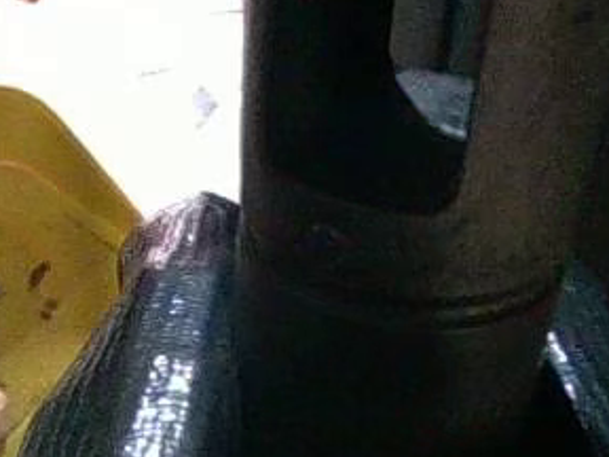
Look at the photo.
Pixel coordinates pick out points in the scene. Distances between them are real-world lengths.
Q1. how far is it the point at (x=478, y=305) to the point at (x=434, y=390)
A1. About 0.7 cm

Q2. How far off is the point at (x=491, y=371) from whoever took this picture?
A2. About 6.0 cm

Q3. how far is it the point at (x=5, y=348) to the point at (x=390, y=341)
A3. About 63.9 cm

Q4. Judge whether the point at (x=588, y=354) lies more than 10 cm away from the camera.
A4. No

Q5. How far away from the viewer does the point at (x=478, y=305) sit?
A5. About 5.9 cm

